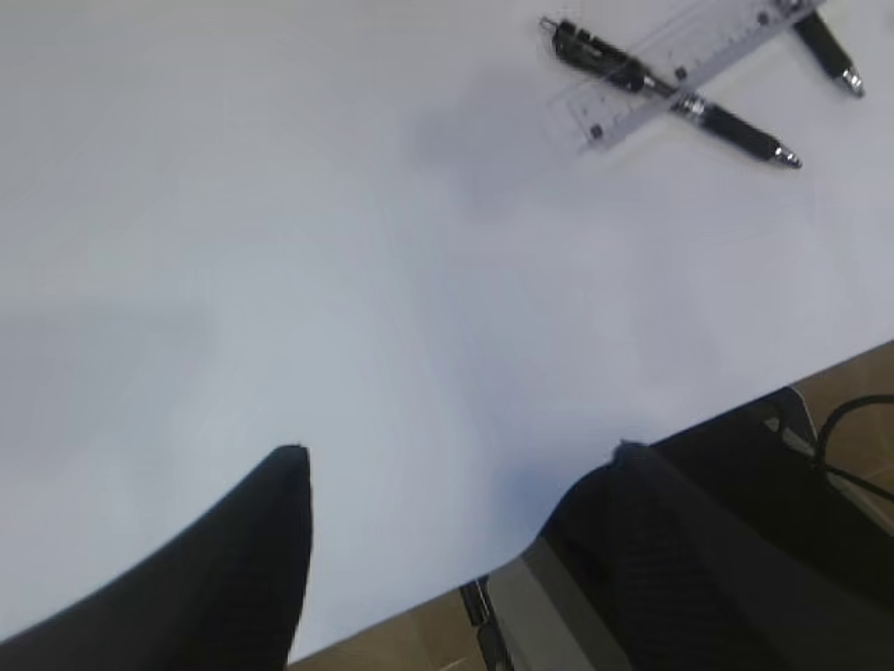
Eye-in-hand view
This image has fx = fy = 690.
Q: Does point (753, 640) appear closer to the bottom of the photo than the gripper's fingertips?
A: Yes.
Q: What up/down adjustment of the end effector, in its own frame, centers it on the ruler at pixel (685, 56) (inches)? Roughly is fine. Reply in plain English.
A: The gripper's vertical error to the ruler at pixel (685, 56), expressed in its own frame, is 3in up.
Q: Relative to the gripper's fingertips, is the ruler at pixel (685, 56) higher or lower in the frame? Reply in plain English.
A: The ruler at pixel (685, 56) is higher in the frame.
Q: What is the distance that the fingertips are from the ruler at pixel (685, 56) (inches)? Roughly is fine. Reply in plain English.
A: The ruler at pixel (685, 56) is located 12in from the end effector's fingertips.
